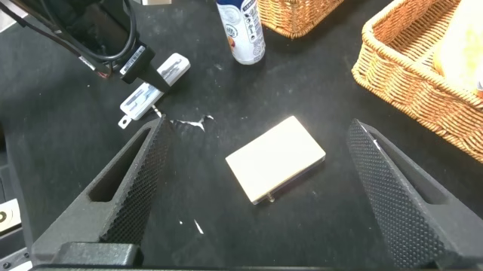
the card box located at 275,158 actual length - 10 centimeters
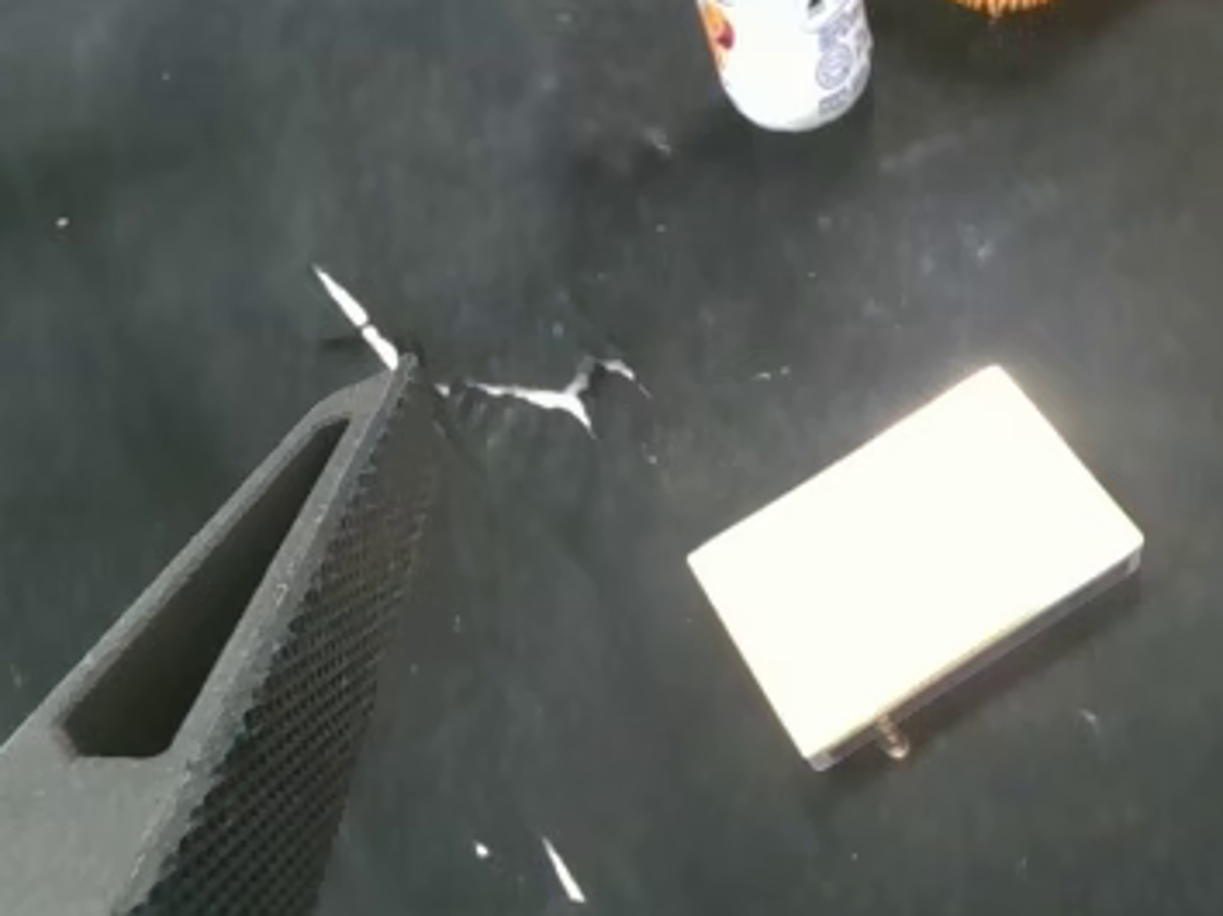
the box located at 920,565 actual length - 10 centimeters
